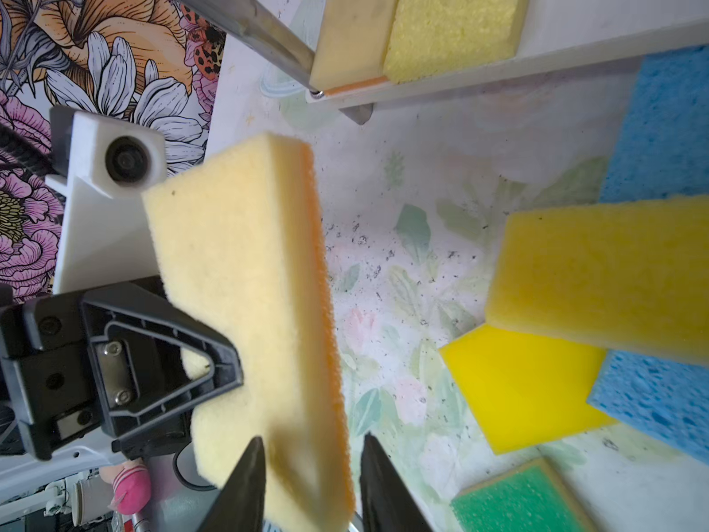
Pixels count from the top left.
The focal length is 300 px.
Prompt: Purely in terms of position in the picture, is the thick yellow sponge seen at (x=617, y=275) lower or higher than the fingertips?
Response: higher

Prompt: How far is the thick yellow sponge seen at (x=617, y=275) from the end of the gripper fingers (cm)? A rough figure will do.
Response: about 16cm

